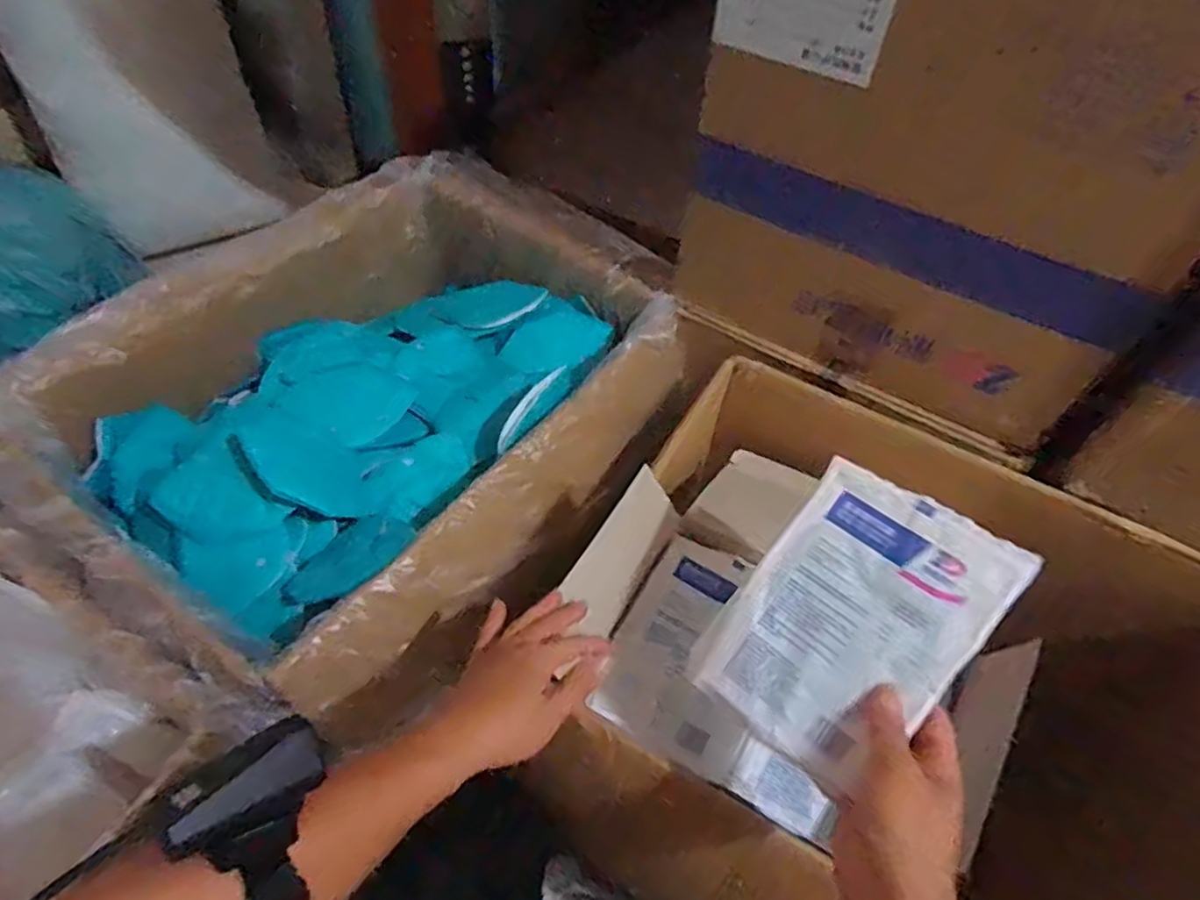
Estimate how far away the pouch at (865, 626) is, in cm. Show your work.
Opposite edges: (950, 508), (770, 746)
True size: about 18.8 cm
Size in the image = sqrt((950 - 770)^2 + (746 - 508)^2) = 298 px
Focal length: about 700 px
Distance = focal length * true size / size in the image = 700 * 18.8 / 298 = 44.2 cm
